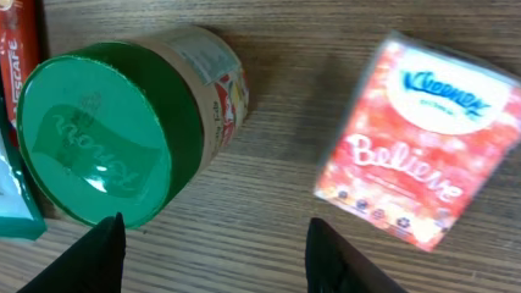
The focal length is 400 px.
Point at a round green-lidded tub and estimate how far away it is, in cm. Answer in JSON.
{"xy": [133, 105], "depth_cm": 12.3}
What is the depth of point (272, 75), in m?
0.191
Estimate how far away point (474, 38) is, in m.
0.154
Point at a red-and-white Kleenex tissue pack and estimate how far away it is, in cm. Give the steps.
Position in the image: (444, 111)
Opposite edges: (384, 229), (469, 57)
Span in pixels = sqrt((469 - 384)^2 + (229 - 57)^2) = 192 px
Physical span: about 7.4 cm
Depth = focal length * physical span / span in pixels = 400 * 7.4 / 192 = 15.4 cm
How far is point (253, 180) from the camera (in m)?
0.211
